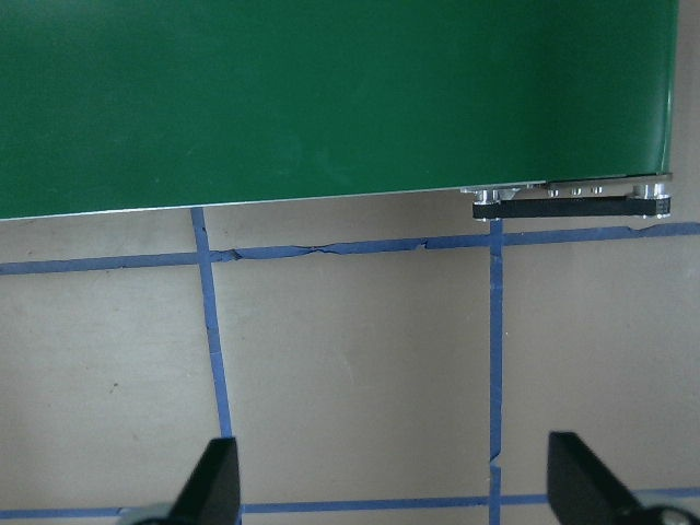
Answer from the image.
Say the depth of the spot at (422,476). (Unit: centimetres)

Looks like 46.0 cm.

What distance separates the spot at (422,476) from the spot at (445,331) in centimetres?

Best guess: 14.0 cm.

When you look at this photo, can you tell me which of the two, the spot at (526,220) or the spot at (607,91), is positioned farther away from the camera that took it?

The spot at (526,220).

The spot at (532,280) is it farther from camera than the spot at (218,469)? Write 1 for yes and 0 for no.

1

Estimate how far from the lens the spot at (445,331) is. (Unit: centimetres)

It's 42.8 cm away.

Distance from the spot at (161,307) to the spot at (526,220) in centimetres?

Estimated: 31.2 cm.

Tell me the distance from the camera to the spot at (161,307). (Unit: centimetres)

Around 43.2 cm.

